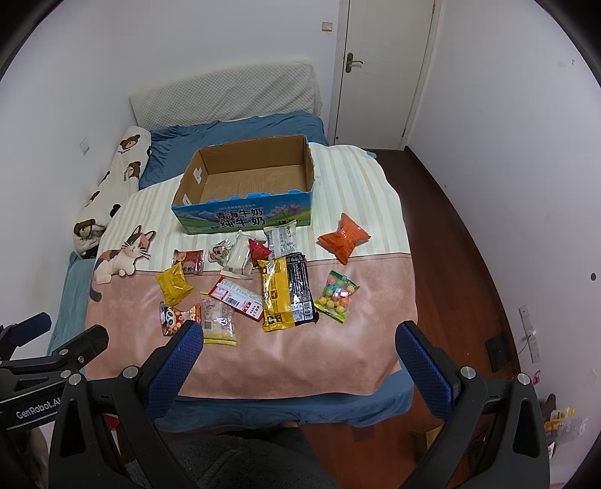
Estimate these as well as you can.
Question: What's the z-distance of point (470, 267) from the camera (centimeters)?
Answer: 150

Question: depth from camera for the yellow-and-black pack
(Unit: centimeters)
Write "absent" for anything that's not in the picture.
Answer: 52

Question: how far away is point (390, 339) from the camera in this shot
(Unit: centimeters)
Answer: 50

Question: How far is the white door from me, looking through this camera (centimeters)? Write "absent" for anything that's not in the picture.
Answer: 139

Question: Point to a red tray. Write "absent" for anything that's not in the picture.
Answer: absent

